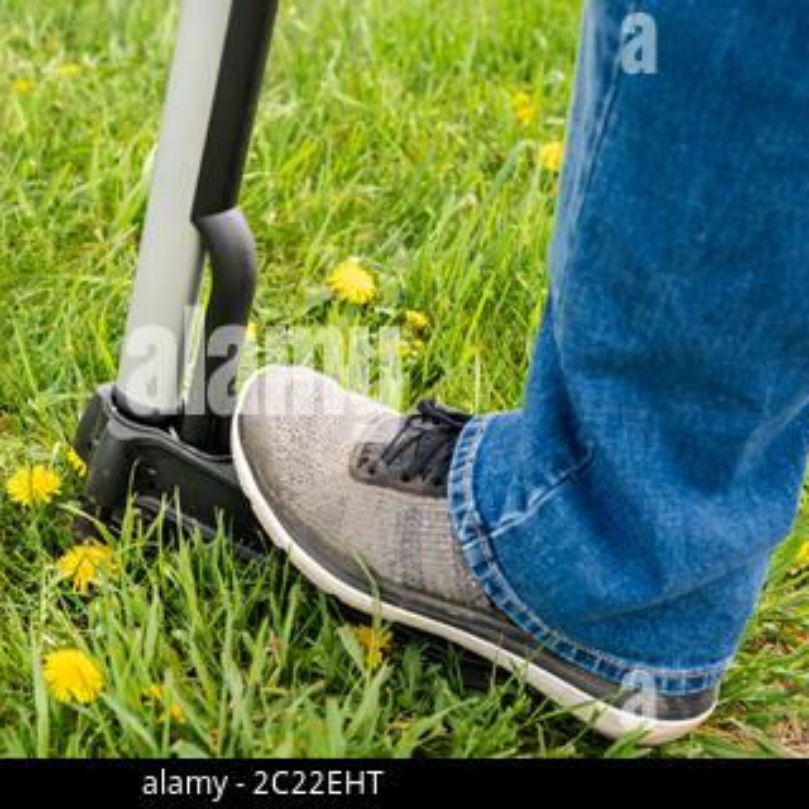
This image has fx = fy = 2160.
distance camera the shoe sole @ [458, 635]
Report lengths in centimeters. 110.4 cm.
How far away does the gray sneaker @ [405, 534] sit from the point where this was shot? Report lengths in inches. 43.6 in.
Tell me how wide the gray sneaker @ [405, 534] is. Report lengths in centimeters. 11.4 cm.
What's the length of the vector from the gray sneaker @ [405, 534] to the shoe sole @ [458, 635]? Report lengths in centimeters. 5.8 cm.
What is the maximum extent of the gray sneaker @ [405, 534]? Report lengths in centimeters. 28.2 cm.
